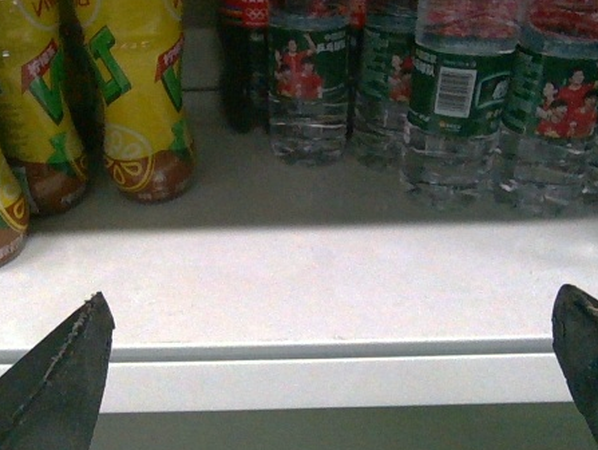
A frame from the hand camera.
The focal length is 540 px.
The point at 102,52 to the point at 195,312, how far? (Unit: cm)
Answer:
Best guess: 17.3 cm.
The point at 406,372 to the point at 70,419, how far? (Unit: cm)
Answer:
Best guess: 22.9 cm.
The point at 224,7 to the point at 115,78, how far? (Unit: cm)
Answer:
Best guess: 14.8 cm.
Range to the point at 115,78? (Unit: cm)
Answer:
Around 33.8 cm.
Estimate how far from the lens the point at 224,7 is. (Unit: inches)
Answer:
Around 17.4 in.
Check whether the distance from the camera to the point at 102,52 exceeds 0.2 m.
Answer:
yes
